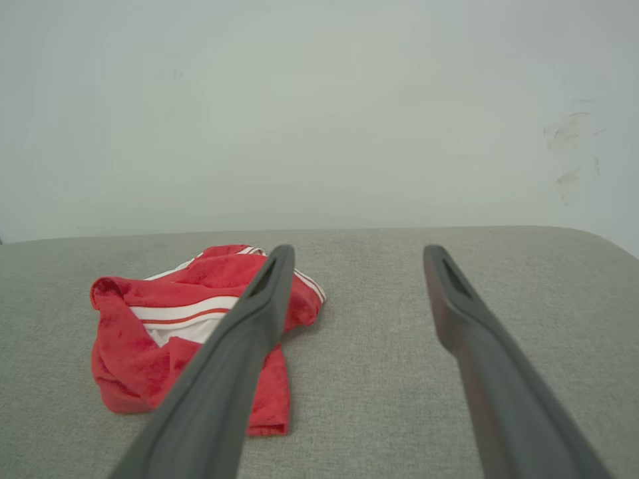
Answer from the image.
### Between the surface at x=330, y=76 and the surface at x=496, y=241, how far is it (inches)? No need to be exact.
roughly 16 in

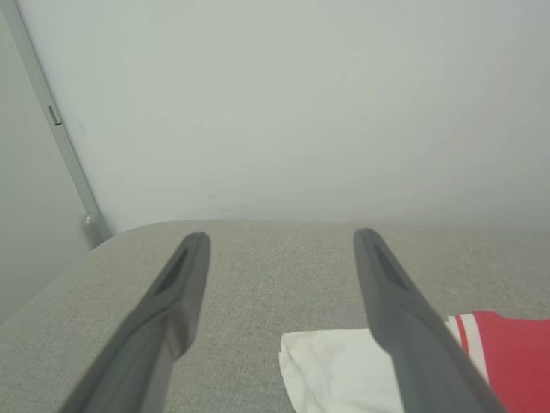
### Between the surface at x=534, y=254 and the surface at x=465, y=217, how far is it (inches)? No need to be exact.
roughly 10 in

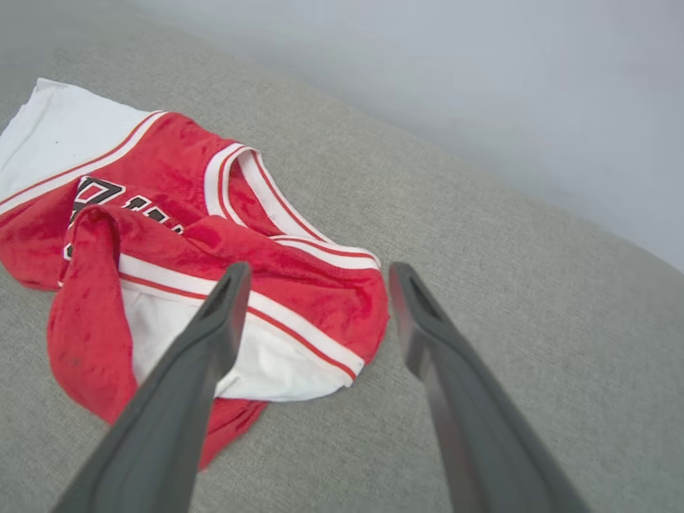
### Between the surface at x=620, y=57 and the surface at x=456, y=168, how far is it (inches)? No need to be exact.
roughly 8 in

